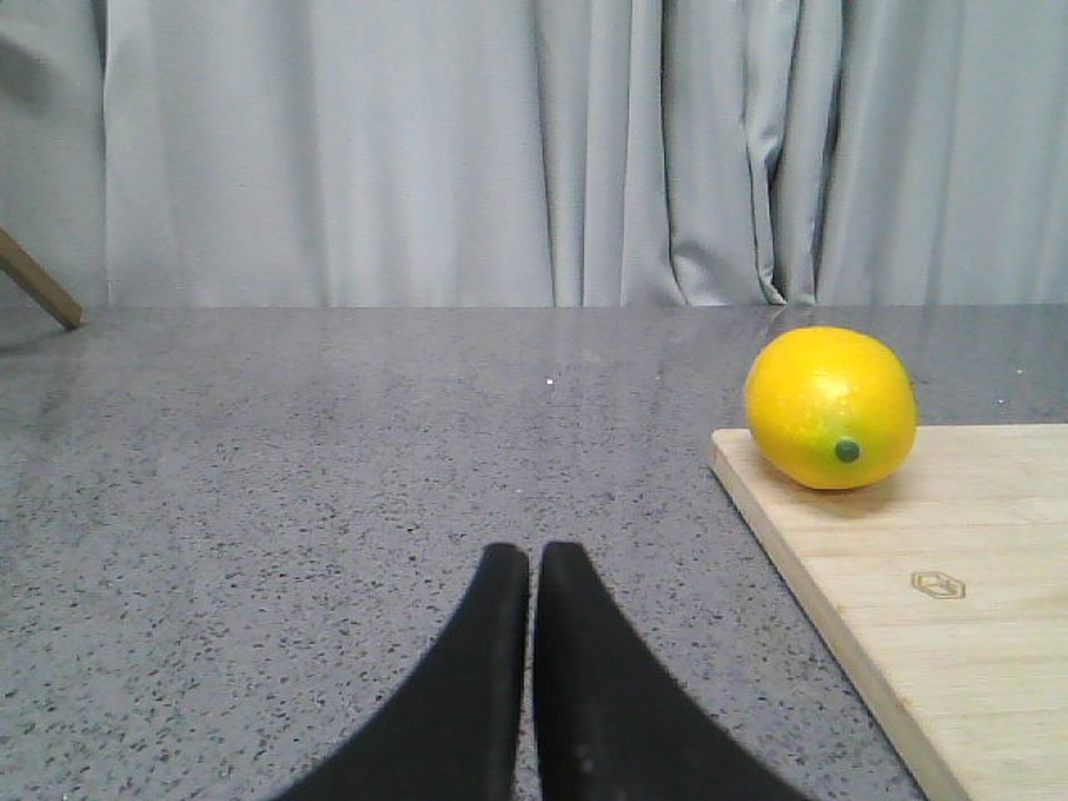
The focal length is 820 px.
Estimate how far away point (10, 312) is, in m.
0.690
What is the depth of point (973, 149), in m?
0.741
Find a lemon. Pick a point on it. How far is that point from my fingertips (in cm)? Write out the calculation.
Where the fingertips would meet: at (532, 601), depth ~ 11.6 cm
Lemon: at (828, 392), depth ~ 31.1 cm
Forward = object depth - fingertip depth = 31.1 - 11.6 = 19.5 cm
Right of the fingertips ~ 11.1 cm
Down from the fingertips ~ -2.3 cm
Straight-line distance = sqrt(forward**2 + right**2 + down**2) = sqrt(19.5**2 + 11.1**2 + (-2.3)**2) = 22.6 cm
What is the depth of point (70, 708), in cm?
24.6
